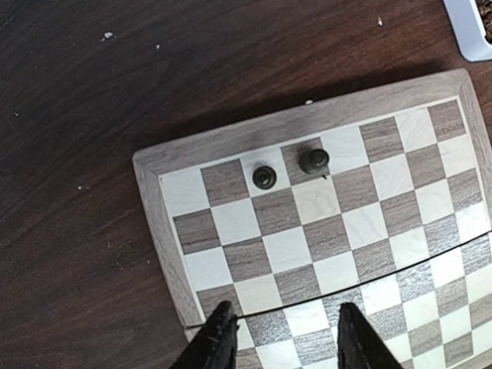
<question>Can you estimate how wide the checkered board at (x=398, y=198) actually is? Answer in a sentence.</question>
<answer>Edge to edge, the checkered board at (x=398, y=198) spans 12.1 centimetres.</answer>
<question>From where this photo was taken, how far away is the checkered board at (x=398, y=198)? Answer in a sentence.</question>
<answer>Relative to the camera, the checkered board at (x=398, y=198) sits at a depth of 24.5 centimetres.</answer>
